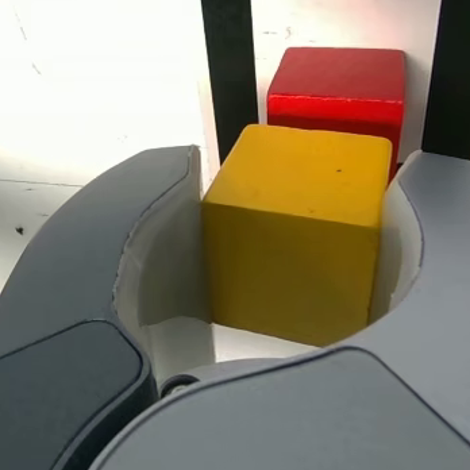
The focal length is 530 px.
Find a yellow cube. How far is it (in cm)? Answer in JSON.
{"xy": [304, 220], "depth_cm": 10.6}
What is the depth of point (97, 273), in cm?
8.3
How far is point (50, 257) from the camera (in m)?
0.088
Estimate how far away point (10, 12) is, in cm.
21.2
